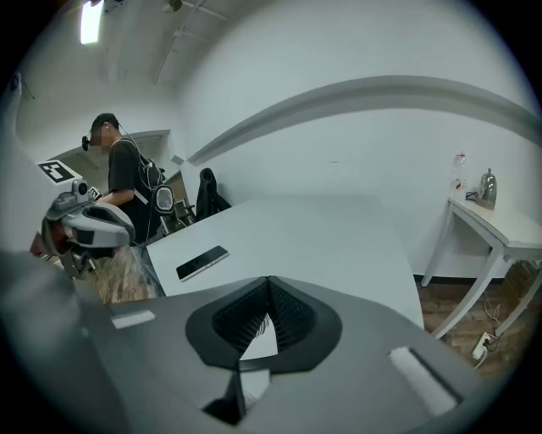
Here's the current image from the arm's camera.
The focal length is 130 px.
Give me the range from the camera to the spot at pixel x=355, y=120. 65.1 centimetres
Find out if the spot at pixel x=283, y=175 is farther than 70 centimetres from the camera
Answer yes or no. Yes
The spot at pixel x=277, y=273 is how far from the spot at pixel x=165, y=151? 441.7 centimetres
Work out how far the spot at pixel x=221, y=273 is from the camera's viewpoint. 32.1 centimetres
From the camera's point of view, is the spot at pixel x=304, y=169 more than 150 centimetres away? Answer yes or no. No
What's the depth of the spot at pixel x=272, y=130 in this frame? 105.4 centimetres
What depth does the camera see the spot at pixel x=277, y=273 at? 29.6 centimetres
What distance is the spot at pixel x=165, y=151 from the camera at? 287.2 centimetres
